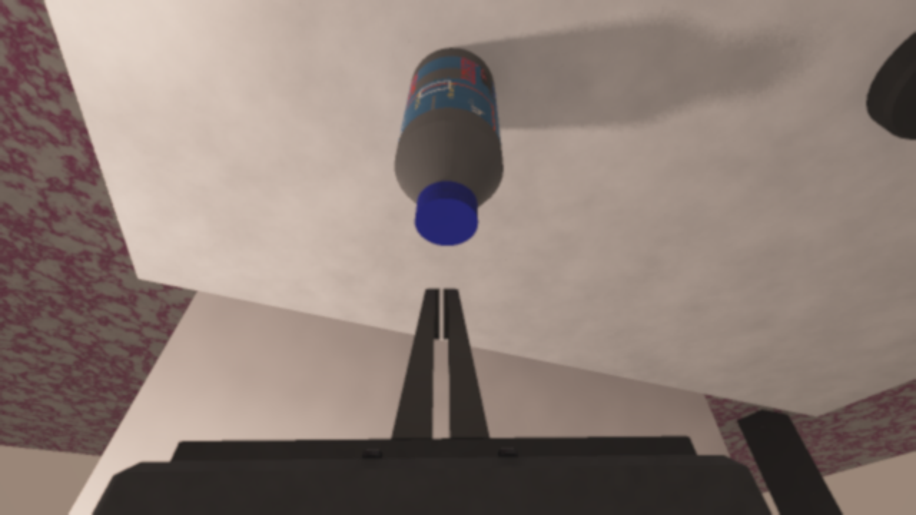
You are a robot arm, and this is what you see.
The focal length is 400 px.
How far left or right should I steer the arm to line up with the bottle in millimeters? Estimate: 4 mm right.
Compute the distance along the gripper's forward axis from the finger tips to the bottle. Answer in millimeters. About 74 mm, forward only.
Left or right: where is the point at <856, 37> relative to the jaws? My answer: right.
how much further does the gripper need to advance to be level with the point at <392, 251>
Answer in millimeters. The point at <392, 251> is 193 mm ahead.
